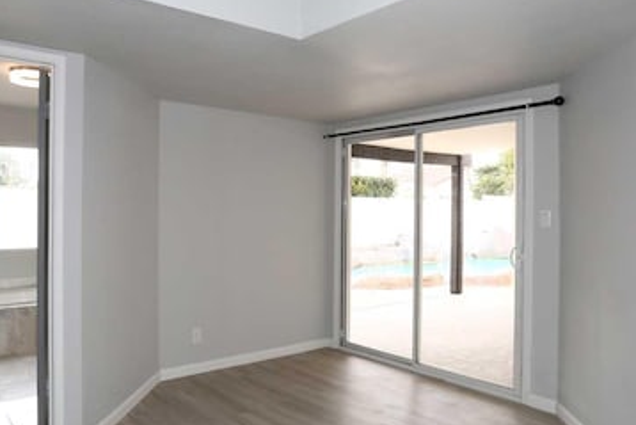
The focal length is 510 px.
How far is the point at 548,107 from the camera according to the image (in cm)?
380

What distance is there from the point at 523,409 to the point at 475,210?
62.2 inches

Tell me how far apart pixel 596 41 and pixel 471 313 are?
2.55m

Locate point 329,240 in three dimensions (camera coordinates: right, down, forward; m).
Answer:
(0.11, 0.30, 5.44)

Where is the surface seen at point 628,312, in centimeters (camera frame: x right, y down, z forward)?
(166, 53, 281)

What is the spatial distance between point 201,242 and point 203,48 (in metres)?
2.06

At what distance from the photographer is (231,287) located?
466cm

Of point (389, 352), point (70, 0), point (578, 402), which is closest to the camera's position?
point (70, 0)

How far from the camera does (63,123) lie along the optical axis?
2.88 meters

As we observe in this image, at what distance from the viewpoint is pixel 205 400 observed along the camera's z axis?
3777 millimetres

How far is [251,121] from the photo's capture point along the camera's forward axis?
188 inches

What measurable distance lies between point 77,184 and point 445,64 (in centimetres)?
232

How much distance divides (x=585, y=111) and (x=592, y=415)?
1882mm

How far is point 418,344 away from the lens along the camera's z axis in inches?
182

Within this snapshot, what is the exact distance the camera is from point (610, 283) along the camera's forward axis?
3.00 m

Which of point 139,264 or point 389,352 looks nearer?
point 139,264

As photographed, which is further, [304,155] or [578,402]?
[304,155]

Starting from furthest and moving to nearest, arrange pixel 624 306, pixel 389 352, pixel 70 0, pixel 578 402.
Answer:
pixel 389 352 → pixel 578 402 → pixel 624 306 → pixel 70 0

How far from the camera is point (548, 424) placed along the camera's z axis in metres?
3.52

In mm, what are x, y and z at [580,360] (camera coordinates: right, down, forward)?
(1692, 958, 3386)

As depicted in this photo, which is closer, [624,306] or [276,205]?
[624,306]

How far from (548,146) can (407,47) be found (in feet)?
5.37

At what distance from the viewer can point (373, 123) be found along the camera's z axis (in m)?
4.96
